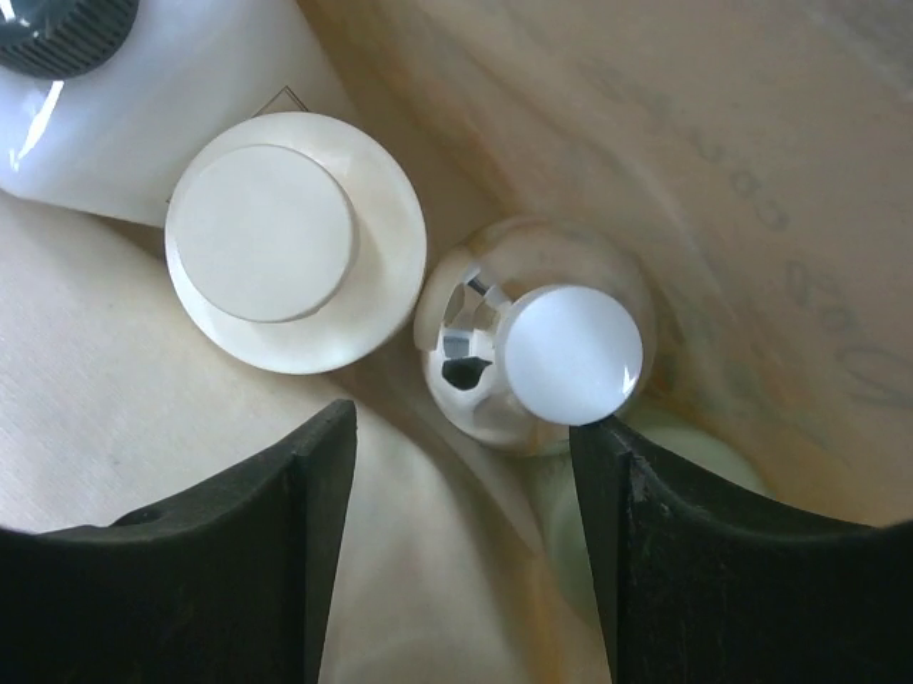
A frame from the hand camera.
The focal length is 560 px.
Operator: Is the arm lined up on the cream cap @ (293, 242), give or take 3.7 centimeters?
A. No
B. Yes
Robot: A.
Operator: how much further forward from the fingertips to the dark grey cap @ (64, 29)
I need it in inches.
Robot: 0.8 inches
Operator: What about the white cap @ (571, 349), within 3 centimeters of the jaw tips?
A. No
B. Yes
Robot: A.
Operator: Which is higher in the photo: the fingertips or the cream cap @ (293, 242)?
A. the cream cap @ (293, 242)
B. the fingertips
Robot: A.
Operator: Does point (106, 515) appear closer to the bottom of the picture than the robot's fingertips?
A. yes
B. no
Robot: A.
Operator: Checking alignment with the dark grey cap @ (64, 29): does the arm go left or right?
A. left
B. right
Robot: A.
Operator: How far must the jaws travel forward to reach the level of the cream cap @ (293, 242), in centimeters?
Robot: 1.4 centimeters
